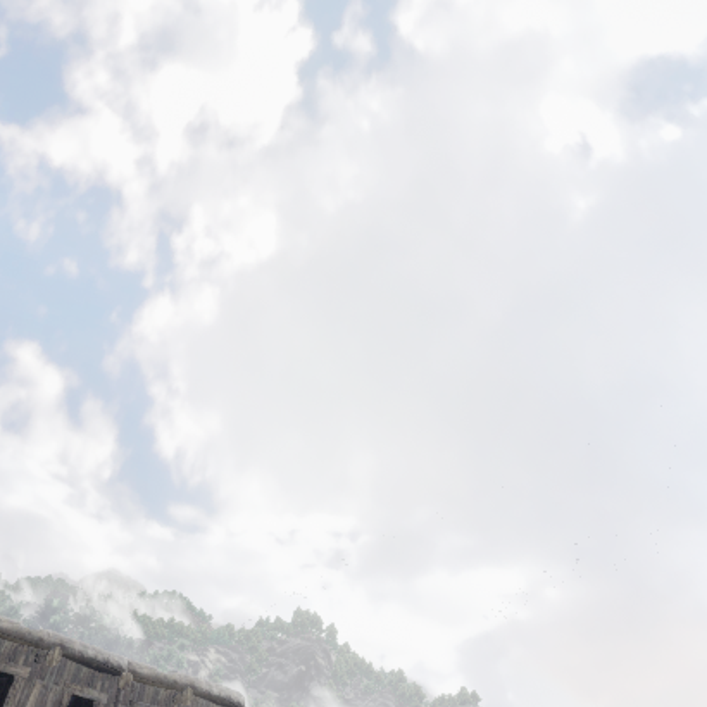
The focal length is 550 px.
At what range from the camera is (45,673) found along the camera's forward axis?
48.0ft

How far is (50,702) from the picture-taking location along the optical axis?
573 inches

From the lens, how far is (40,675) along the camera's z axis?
14531 millimetres

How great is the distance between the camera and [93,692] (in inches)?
606

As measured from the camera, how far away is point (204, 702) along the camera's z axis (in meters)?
17.9

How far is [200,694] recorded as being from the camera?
1784 centimetres

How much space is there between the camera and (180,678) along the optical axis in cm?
1748
